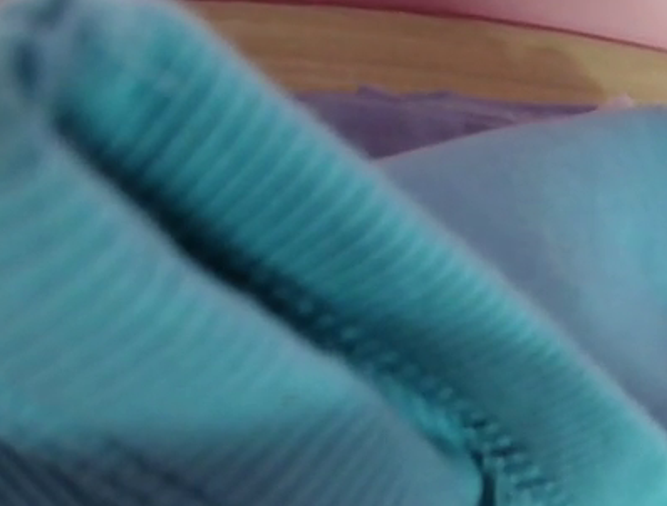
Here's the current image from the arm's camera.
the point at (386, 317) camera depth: 0.071 m
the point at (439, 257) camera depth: 0.070 m
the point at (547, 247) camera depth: 0.122 m
